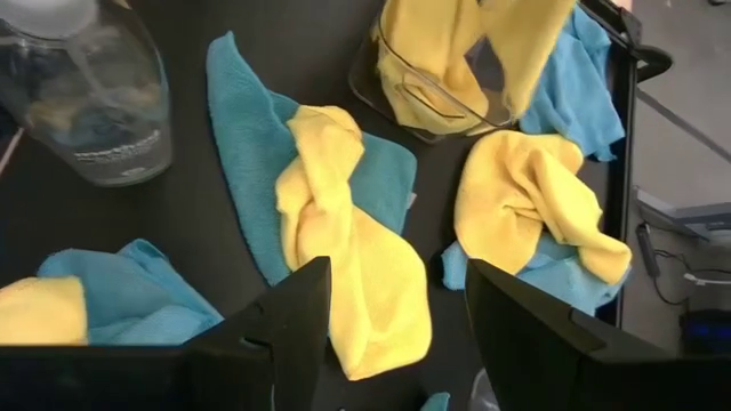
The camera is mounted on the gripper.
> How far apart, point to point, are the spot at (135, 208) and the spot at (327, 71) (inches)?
9.4 in
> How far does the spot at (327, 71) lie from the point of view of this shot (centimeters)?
41.1 cm
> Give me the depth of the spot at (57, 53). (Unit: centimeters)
15.2 cm
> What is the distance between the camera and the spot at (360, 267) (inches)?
13.3 in
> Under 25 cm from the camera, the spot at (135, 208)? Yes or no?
no
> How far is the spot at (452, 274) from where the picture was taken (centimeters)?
42.4 cm
